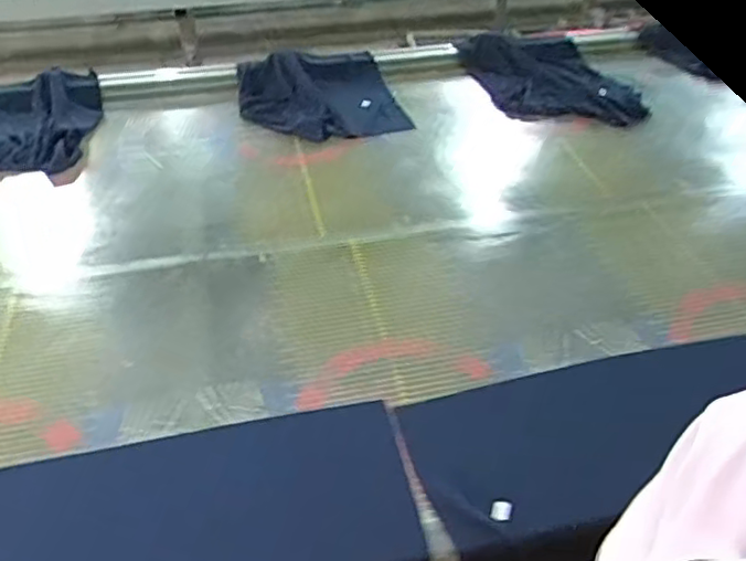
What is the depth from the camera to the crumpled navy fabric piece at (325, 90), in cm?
143.4
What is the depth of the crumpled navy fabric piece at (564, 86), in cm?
152.4
